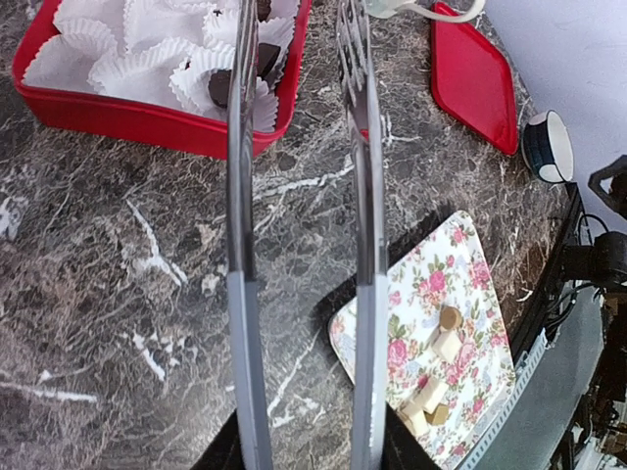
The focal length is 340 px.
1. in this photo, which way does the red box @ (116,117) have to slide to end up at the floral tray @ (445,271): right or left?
right
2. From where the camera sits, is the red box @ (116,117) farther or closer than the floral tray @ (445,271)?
closer
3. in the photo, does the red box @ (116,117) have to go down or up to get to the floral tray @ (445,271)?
down
